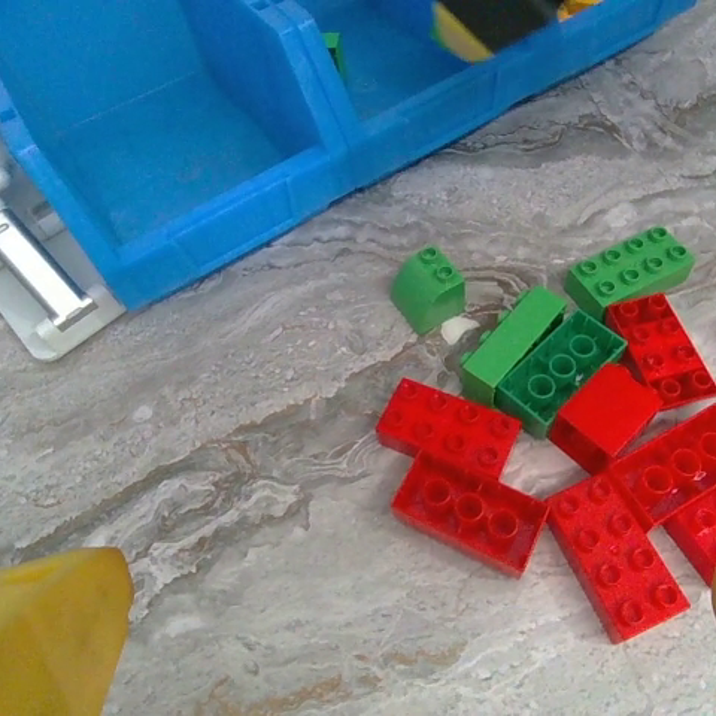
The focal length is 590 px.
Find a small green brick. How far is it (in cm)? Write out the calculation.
Position in the image: (427, 291)
Endpoints: (405, 261), (450, 319)
Apparent size = sqrt((450 - 405)^2 + (319 - 261)^2) = 73 px
Real size: about 4.1 cm
Depth = focal length * real size / apparent size = 590 * 4.1 / 73 = 33.1 cm
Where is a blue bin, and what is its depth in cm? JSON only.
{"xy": [185, 130], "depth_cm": 44.0}
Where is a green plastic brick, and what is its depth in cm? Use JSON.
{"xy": [579, 346], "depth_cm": 30.3}
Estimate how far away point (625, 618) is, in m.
0.229
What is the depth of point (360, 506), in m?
0.284
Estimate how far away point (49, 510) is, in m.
0.295
